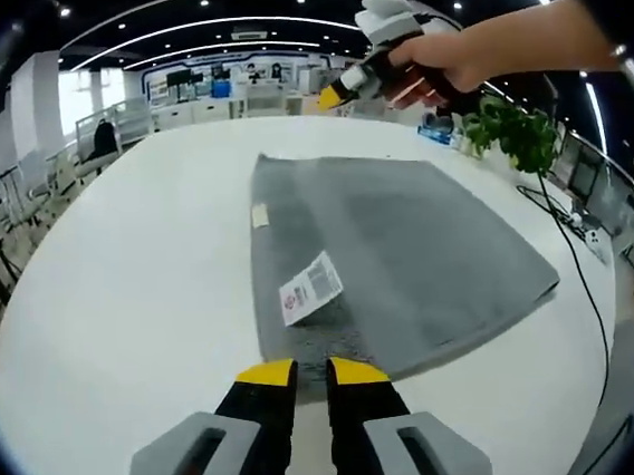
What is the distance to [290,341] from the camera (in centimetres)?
13.7

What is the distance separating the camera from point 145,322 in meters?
0.130

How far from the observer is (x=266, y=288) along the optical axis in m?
0.172

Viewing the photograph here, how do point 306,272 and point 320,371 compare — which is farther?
point 306,272

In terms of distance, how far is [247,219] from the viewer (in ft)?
0.802

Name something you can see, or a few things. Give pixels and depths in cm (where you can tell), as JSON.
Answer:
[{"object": "white round table", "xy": [117, 304]}, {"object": "potted plant", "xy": [514, 132]}, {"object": "folded grey towel", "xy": [419, 260], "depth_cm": 21.3}]

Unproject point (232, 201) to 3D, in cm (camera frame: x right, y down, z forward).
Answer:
(-10.2, -4.5, 27.4)

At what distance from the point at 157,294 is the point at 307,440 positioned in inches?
5.84

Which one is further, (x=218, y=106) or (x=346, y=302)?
(x=218, y=106)

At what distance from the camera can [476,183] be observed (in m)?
0.468

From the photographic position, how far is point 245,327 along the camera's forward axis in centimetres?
14.2

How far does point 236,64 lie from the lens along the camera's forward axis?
4195 millimetres

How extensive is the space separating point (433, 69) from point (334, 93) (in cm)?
13.6

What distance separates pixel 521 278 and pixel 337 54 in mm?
6197

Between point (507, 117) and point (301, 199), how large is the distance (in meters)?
0.755

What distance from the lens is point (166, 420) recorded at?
81mm

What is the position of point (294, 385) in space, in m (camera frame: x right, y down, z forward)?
(-0.010, 0.061, 0.084)

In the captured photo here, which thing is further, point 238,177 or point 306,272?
point 238,177
